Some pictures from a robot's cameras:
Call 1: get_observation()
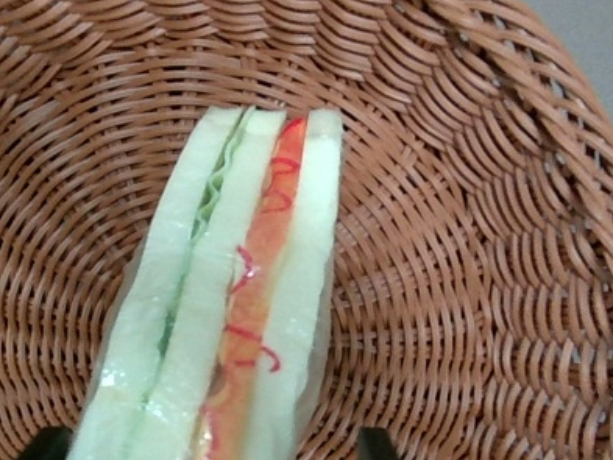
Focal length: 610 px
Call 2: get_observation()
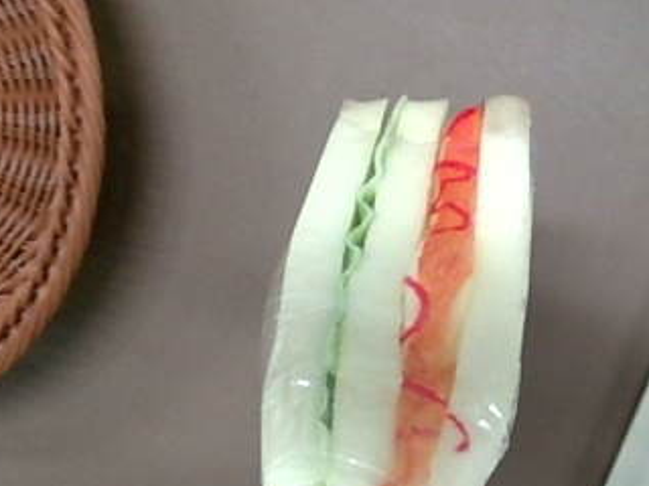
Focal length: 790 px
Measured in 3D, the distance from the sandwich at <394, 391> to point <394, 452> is 11 mm.
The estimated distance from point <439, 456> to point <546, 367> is 237 mm.
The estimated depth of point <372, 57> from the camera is 362 mm.
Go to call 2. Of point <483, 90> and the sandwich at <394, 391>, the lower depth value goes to the sandwich at <394, 391>.
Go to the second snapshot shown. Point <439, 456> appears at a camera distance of 134 mm.
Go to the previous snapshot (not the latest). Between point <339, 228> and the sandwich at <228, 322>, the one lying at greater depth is point <339, 228>.
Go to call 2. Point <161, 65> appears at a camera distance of 386 mm.
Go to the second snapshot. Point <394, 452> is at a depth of 134 mm.
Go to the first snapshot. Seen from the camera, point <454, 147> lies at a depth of 210 mm.
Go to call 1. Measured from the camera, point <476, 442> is 228 mm away.
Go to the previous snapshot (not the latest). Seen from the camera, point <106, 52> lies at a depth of 213 mm.
